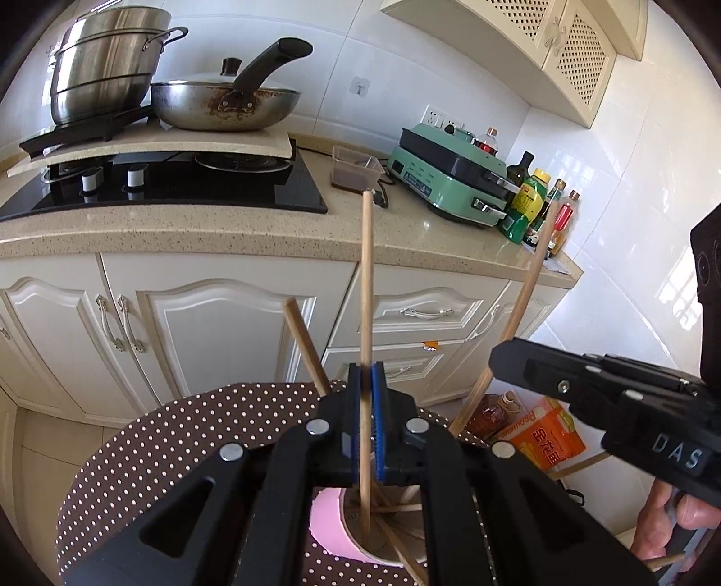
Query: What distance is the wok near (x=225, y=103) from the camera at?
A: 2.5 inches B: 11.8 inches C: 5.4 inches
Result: B
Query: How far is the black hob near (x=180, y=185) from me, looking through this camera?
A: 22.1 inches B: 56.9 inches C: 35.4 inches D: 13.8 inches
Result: D
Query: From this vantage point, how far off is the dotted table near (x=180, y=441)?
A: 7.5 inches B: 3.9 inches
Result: A
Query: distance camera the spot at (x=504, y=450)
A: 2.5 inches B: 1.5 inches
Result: A
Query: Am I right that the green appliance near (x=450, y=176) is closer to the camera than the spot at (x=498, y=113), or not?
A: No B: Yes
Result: B
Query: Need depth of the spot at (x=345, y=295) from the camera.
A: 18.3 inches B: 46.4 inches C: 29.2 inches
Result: A
